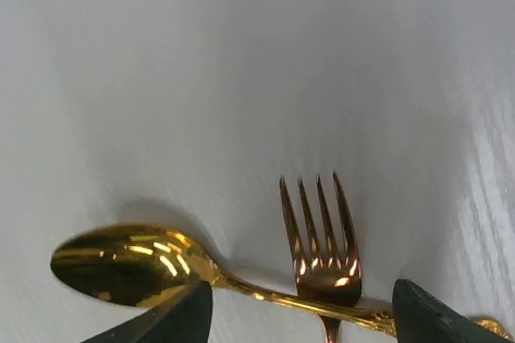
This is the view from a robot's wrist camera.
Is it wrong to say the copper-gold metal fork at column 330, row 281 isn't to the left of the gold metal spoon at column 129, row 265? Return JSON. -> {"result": "no"}
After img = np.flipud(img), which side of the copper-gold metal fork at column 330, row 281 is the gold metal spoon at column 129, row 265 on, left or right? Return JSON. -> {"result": "left"}
